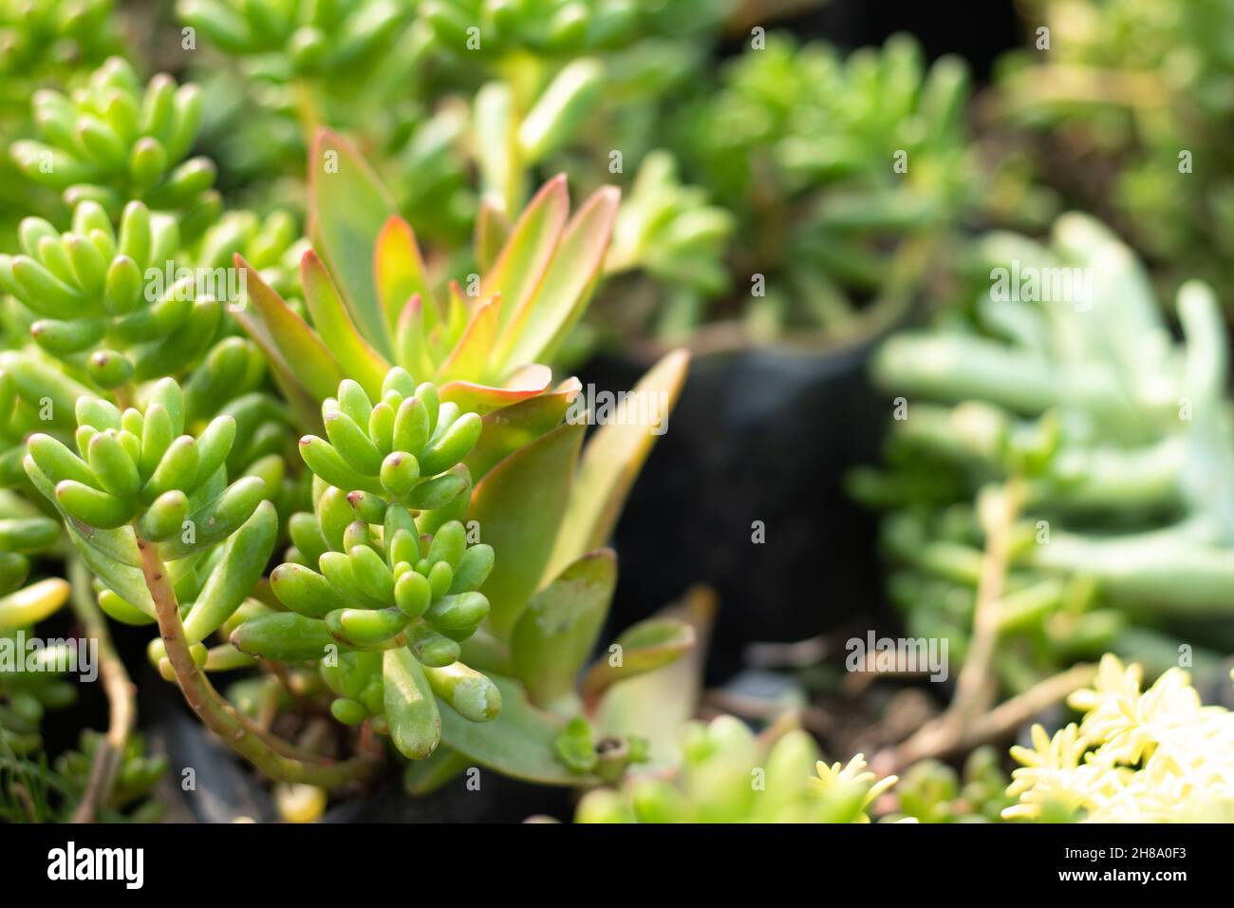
Input: Pick the farther one: the succulent stem at column 114, row 695 or the cluster of bean-shaped leaves at column 386, row 565.
Output: succulent stem
Input: Pick the farther one: the surface at column 163, row 476 or the surface at column 513, row 660.
Output: surface at column 513, row 660
Input: Pick the farther one: the shaded leaf at column 615, row 466 or the surface at column 147, row 515.
Output: shaded leaf at column 615, row 466
